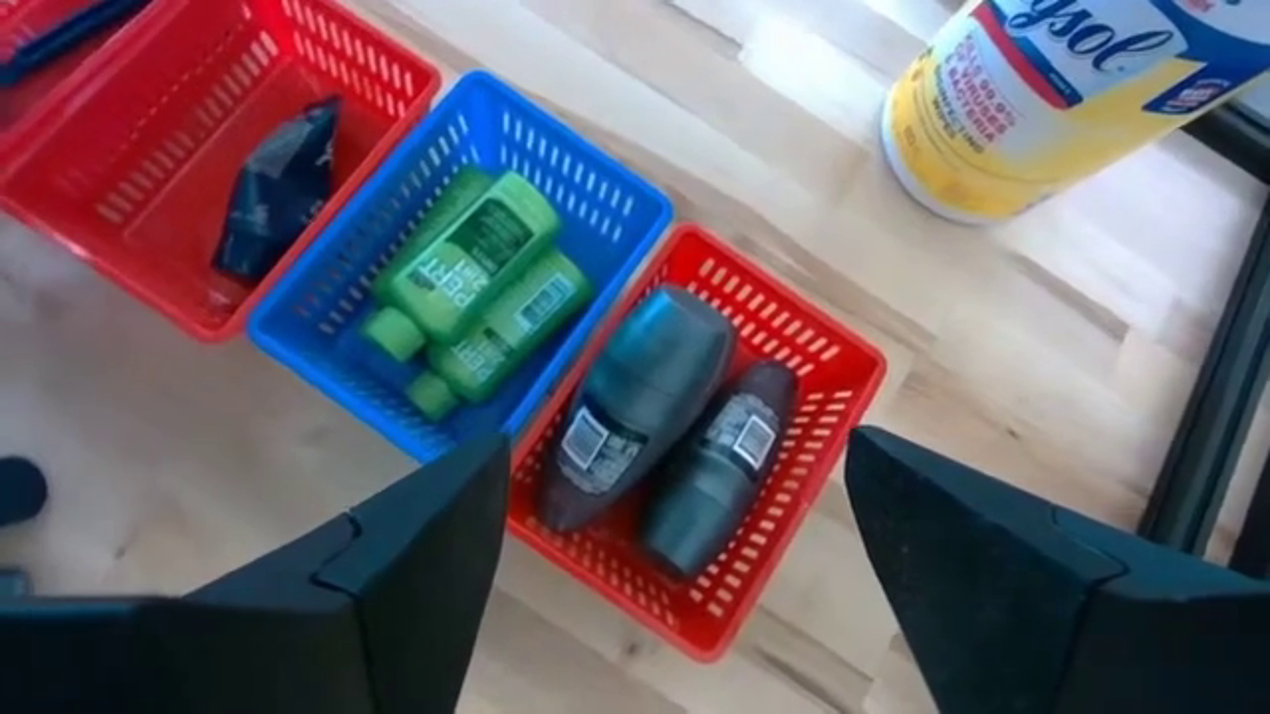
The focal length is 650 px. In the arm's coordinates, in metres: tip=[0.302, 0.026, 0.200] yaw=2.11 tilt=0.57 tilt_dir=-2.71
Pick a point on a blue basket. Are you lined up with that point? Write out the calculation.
Blue basket: pixel (487, 129)
Where the gripper would land: (632, 477)
Error right in the picture ≈ -0.069 m
Error up in the picture ≈ 0.166 m
Picture right, in the arm's axes = (cos(yaw), sin(yaw)) = (cos(2.11), sin(2.11)) = (-0.513, 0.858)
Picture up, in the arm's axes = (-sin(yaw), cos(yaw)) = (-0.858, -0.513)
Move = error right · picture right + error up · picture up = -0.069 · (-0.513, 0.858) + 0.166 · (-0.858, -0.513) = (-0.107, -0.144) m
Goal = tip + move = (0.302, 0.026) + (-0.107, -0.144) = (0.195, -0.118) m
Distance to move = √((-0.107)² + (-0.144)²) = 0.179 m
Lined up (within 0.02 m)? 0.179 ≥ 0.02, so no
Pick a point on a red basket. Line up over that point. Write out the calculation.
Red basket: pixel (695, 613)
Where the gripper would land: (632, 477)
Error right in the picture ≈ 0.030 m
Error up in the picture ≈ -0.059 m
Picture right, in the arm's axes = (cos(yaw), sin(yaw)) = (cos(2.11), sin(2.11)) = (-0.513, 0.858)
Picture up, in the arm's axes = (-sin(yaw), cos(yaw)) = (-0.858, -0.513)
Move = error right · picture right + error up · picture up = 0.030 · (-0.513, 0.858) + (-0.059) · (-0.858, -0.513) = (0.035, 0.056) m
Goal = tip + move = (0.302, 0.026) + (0.035, 0.056) = (0.337, 0.082) m
Distance to move = √(0.035² + 0.056²) = 0.066 m
Lined up before moving (within 0.02 m)? 0.066 ≥ 0.02, so no
